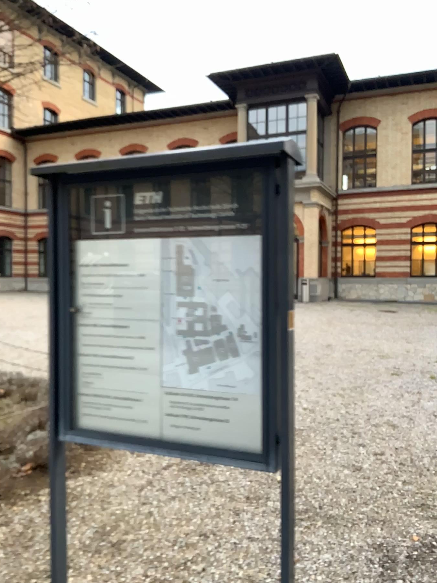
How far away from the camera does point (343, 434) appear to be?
4734mm

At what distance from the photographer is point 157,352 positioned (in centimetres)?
206

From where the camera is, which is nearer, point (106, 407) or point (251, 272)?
point (251, 272)

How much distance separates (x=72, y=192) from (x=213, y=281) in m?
0.75

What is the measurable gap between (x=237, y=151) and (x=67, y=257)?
2.93 ft

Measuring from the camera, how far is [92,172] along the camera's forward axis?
2112mm

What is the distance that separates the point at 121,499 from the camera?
3428 mm

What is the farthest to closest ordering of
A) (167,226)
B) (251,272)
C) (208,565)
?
(208,565) → (167,226) → (251,272)

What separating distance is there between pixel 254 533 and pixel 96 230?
6.50 ft

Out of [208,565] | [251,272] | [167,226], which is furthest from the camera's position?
[208,565]

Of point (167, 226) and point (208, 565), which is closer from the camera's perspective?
point (167, 226)

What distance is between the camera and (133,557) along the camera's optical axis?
2.78 metres

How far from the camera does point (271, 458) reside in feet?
6.17

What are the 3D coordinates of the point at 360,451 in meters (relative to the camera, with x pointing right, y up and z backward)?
(1.18, -1.32, -4.33)

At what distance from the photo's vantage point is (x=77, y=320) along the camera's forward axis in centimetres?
221

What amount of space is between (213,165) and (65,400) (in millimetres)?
1174

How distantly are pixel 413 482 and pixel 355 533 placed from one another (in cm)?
90

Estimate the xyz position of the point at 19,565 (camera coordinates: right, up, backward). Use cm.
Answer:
(-102, -140, -270)

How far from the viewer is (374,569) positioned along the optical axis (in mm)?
2735

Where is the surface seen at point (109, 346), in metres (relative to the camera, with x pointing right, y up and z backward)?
(-0.45, -0.23, -2.16)

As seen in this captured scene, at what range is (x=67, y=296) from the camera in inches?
87.5

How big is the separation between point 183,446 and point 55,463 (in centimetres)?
64

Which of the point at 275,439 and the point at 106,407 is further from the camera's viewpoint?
the point at 106,407
